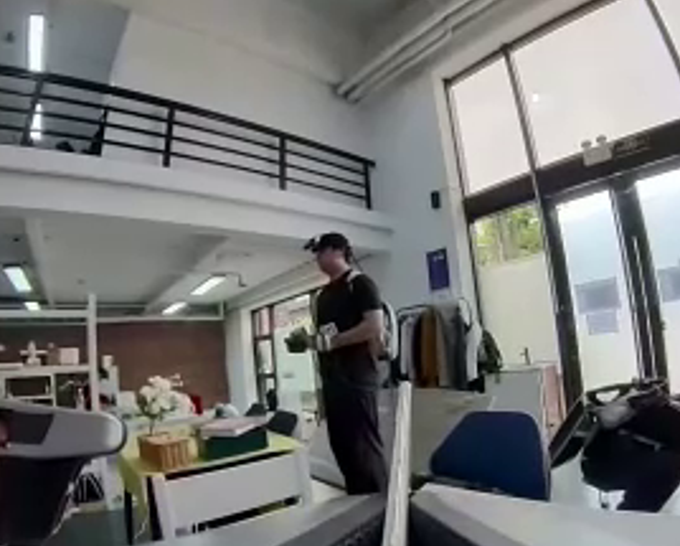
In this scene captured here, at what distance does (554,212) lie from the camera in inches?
136.61

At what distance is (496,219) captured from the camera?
4.002 meters

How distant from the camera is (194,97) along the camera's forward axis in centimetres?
401.8

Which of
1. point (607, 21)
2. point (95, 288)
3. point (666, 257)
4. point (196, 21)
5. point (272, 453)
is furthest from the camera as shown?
point (95, 288)

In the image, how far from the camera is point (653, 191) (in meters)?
2.719

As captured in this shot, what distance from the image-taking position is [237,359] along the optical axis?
707.3 cm

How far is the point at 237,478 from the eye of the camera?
797mm

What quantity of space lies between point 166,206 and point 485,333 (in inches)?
123.26

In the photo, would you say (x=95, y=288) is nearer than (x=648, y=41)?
No

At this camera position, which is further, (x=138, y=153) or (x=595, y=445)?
(x=138, y=153)

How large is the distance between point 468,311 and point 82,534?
3.851m

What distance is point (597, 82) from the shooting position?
3156mm

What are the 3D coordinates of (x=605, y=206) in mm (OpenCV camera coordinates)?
(2458, -674, 3066)

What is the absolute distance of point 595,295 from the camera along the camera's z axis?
10.121 feet

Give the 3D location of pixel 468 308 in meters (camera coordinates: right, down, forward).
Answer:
(1.268, 0.347, 3.651)

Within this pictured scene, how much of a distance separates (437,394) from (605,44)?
389.2cm

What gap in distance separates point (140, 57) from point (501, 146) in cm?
408.4
